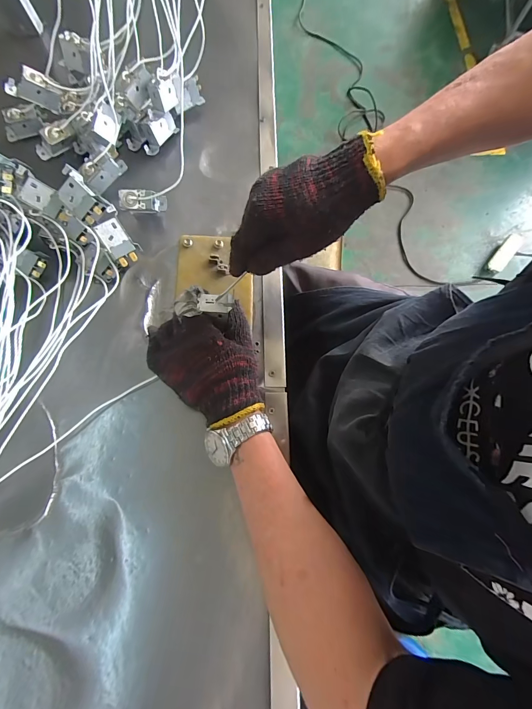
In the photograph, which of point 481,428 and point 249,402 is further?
point 249,402

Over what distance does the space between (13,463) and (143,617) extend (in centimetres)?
20.9

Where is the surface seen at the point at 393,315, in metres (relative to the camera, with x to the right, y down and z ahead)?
(0.163, -0.053, 0.423)

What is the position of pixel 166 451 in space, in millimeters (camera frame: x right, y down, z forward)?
(-112, 105, 350)

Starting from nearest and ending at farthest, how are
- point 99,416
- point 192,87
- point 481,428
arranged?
point 481,428, point 99,416, point 192,87

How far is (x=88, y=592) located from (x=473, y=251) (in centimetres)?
150.6

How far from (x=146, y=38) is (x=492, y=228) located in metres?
1.375

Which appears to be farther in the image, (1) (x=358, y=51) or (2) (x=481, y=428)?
(1) (x=358, y=51)

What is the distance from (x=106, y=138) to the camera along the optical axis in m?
0.404

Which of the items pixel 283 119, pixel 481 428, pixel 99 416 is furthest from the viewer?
pixel 283 119

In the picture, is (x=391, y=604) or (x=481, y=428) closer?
(x=481, y=428)

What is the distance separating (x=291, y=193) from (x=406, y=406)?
0.674 ft

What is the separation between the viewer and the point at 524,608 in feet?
0.561

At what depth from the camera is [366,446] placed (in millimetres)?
366

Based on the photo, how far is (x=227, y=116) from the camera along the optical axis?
471 millimetres

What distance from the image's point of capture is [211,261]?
0.402m

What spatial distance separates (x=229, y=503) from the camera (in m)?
0.344

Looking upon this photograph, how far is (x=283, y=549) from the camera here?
0.255m

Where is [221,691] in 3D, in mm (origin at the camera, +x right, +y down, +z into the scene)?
(-42, 299, 301)

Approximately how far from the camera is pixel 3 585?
12.32 inches

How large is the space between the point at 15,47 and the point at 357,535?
3.204 ft

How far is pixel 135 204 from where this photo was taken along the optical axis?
15.40 inches

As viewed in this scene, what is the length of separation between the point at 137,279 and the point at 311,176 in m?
0.260
